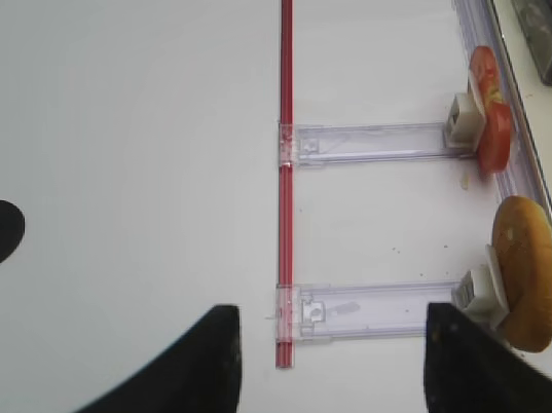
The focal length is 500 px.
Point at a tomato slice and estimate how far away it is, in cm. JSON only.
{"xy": [494, 144], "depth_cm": 34.2}
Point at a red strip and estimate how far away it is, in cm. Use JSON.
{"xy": [284, 331], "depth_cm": 33.2}
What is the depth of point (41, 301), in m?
0.347
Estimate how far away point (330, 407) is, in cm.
31.0
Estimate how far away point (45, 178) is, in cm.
39.5
